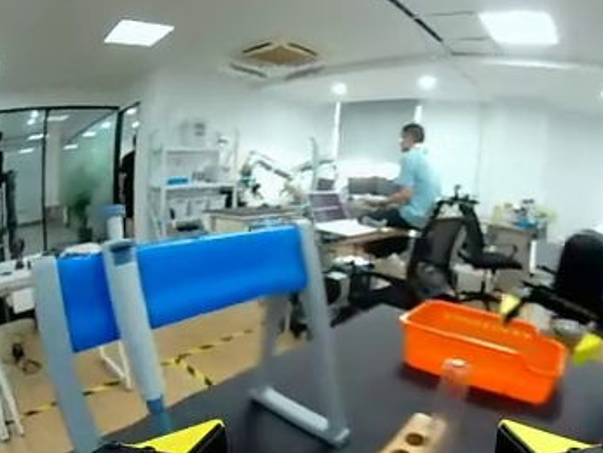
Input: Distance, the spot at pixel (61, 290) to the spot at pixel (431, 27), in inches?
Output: They're about 141.9in apart.
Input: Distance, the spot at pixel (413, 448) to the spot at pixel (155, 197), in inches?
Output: They're about 186.7in apart.
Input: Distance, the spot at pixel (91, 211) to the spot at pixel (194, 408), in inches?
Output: They're about 222.7in apart.
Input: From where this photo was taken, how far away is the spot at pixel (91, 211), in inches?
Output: Looks like 202.8in.
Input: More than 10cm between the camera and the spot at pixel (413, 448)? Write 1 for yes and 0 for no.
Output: 1
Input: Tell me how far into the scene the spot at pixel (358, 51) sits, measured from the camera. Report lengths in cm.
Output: 391.8cm, roughly.
